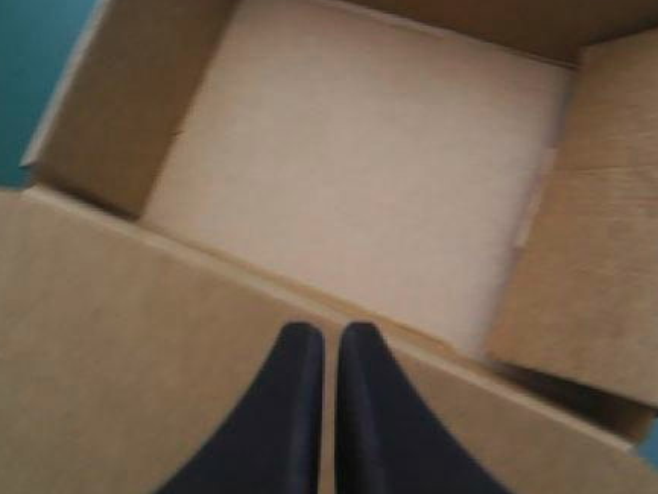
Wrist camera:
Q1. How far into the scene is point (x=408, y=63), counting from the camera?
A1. Around 421 mm.

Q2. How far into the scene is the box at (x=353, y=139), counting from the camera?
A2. Around 415 mm.

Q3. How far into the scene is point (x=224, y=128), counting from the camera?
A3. Around 425 mm.

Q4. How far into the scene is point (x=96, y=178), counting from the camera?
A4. Around 358 mm.

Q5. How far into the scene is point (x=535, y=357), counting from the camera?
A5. Around 341 mm.

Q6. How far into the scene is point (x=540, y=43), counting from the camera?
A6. Around 398 mm.

